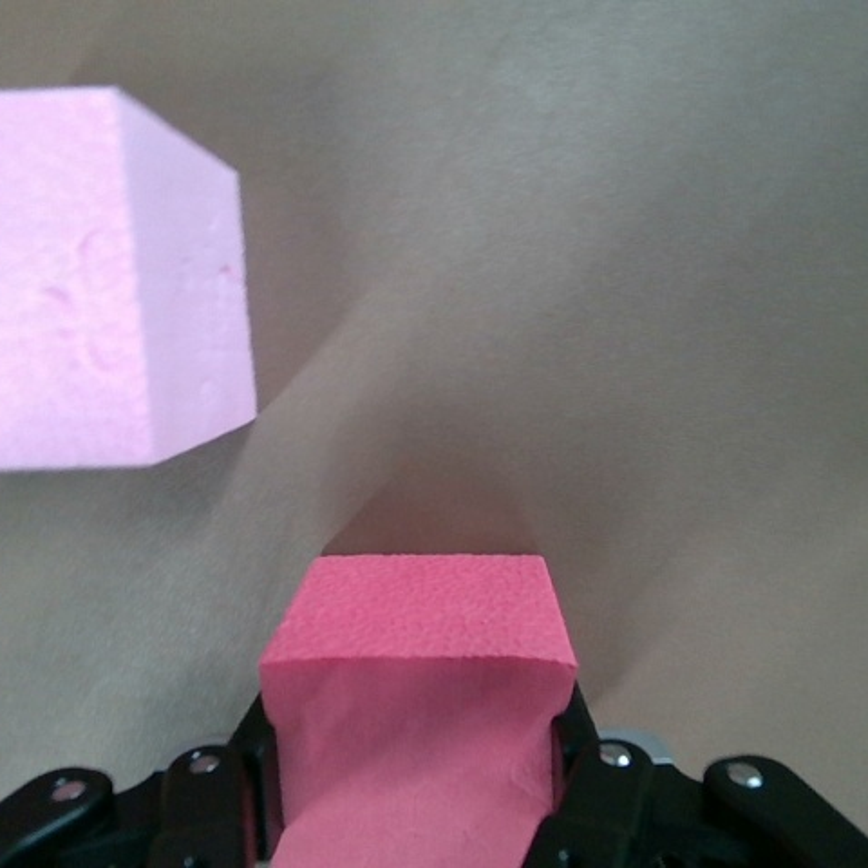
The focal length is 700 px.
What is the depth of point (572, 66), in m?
0.166
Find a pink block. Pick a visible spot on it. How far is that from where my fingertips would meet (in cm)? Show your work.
Where the fingertips would meet: at (422, 691), depth ≈ 16.4 cm
Pink block: at (69, 311), depth ≈ 11.3 cm
Forward = object depth - fingertip depth = 11.3 - 16.4 = -5.1 cm
Right of the fingertips ≈ -5.4 cm
Down from the fingertips ≈ -8.0 cm
Total distance = √(forward² + right² + down²) = √((-5.1)² + (-5.4)² + (-8.0)²) = 10.9 cm
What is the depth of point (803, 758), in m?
0.195
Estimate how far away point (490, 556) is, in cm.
18.0
